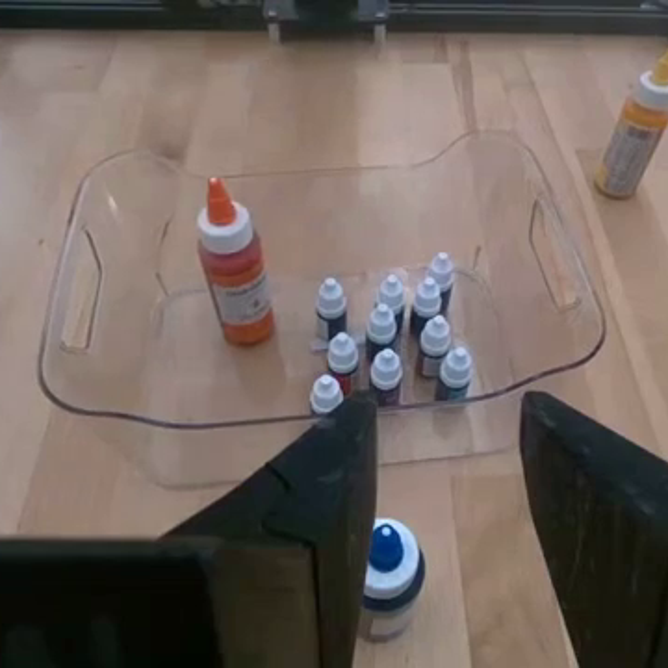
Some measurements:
Input: Claim one: the taller red bottle near column 234, row 269 sits left of the blue bottle near column 386, row 568. Claim two: the taller red bottle near column 234, row 269 sits right of the blue bottle near column 386, row 568. Which claim is true, the second claim or the first claim?
A) the second claim
B) the first claim
Output: B
Input: Using screen coordinates where y increases downward, is the dy needed to move a cursor from the blue bottle near column 386, row 568 to the taller red bottle near column 234, row 269 negative or positive?
A) negative
B) positive
Output: A
Input: If the taller red bottle near column 234, row 269 were moved to the other side of the blue bottle near column 386, row 568, which way would it travel in the picture, right or left?
A) right
B) left
Output: A
